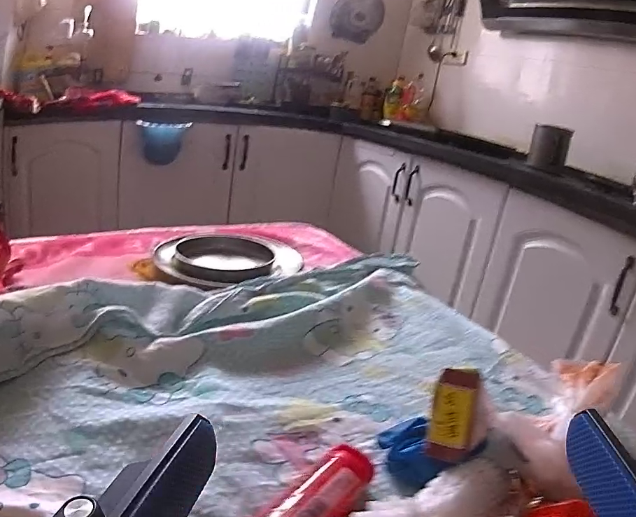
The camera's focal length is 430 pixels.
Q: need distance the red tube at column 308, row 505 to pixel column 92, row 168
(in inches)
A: 54 inches
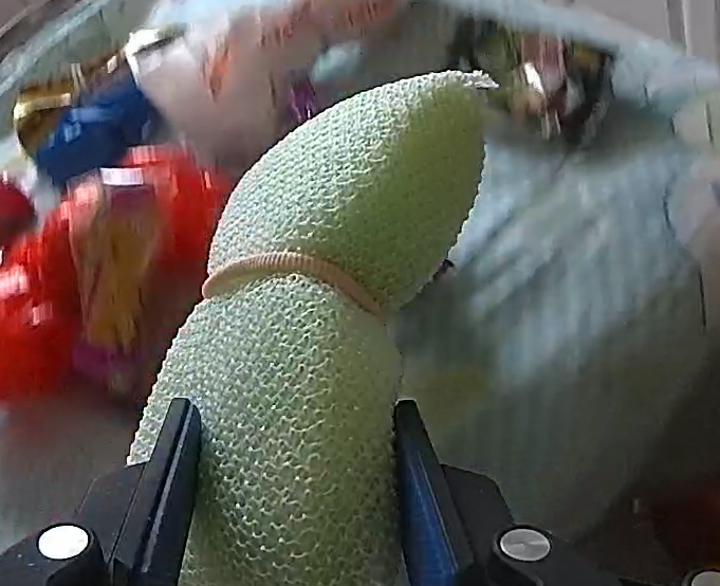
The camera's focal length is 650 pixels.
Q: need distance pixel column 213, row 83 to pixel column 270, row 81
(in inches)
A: 1 inch
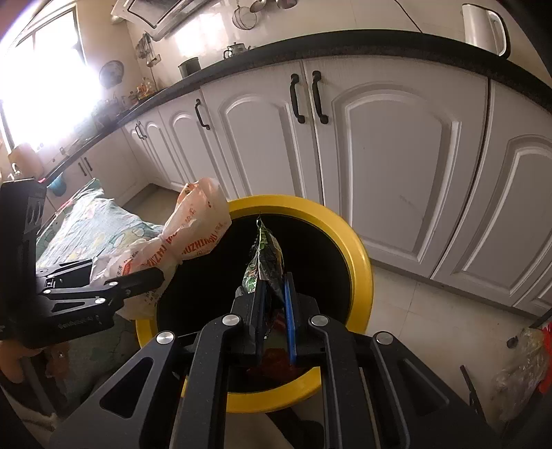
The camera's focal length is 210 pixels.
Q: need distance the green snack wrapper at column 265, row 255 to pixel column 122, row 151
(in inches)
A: 71 inches
